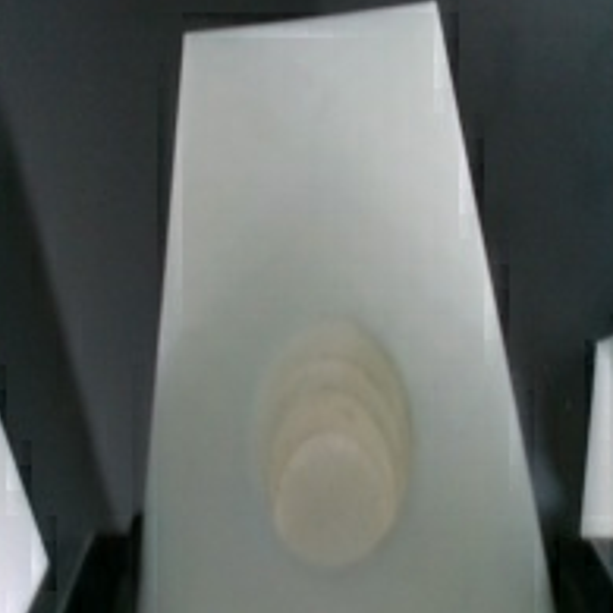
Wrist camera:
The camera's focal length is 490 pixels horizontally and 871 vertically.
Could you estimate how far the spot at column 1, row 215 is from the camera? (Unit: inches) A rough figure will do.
7 inches
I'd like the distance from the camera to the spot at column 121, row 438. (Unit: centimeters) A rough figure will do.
20 centimeters
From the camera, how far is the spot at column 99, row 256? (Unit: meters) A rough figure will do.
0.17 meters
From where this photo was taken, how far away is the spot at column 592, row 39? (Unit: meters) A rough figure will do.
0.16 meters
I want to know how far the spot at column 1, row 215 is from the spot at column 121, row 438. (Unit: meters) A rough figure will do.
0.06 meters
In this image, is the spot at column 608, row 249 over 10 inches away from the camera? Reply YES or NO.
NO
